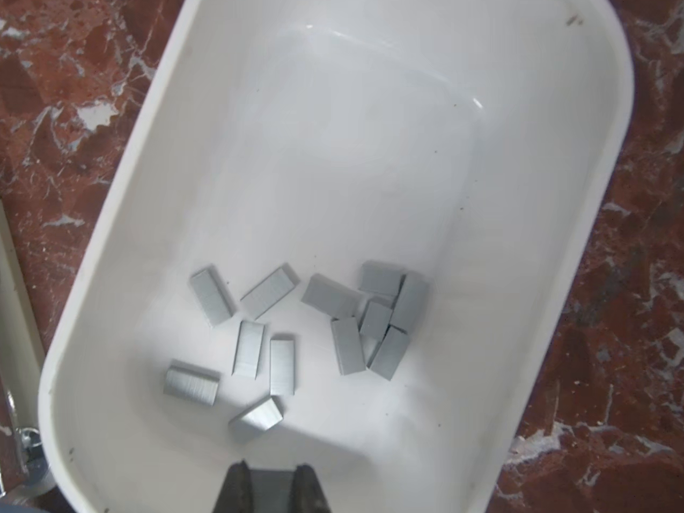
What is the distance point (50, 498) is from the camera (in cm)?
16.1

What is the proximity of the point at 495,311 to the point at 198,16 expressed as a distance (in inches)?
6.39

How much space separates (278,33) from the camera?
0.196 metres

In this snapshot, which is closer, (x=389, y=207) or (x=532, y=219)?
(x=532, y=219)

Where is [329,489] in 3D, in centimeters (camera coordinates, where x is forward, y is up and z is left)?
(18.7, -11.4, 0.7)

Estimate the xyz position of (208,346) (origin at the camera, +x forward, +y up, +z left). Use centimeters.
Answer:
(18.0, -4.4, 7.0)

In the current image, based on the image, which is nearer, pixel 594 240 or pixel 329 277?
pixel 329 277

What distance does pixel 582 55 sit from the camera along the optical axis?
0.167 meters

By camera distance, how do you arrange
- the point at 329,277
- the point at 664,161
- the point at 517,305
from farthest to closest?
the point at 664,161
the point at 329,277
the point at 517,305

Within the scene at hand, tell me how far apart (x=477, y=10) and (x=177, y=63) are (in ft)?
0.412

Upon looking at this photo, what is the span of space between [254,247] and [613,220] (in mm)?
195

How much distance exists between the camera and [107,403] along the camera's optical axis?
13.5 cm

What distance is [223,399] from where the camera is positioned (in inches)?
7.12

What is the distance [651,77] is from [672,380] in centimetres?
15.4

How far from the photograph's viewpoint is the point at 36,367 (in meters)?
0.158

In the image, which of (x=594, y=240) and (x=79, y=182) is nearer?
(x=79, y=182)

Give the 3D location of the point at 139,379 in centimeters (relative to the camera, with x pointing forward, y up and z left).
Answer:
(16.1, -5.7, 10.0)

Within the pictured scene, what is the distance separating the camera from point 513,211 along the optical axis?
0.617 ft

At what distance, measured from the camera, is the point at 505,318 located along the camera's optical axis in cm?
16.8

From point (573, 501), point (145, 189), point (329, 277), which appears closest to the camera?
point (145, 189)

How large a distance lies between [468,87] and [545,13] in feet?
0.145

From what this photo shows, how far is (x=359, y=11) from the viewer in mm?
194

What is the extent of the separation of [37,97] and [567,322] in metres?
0.309
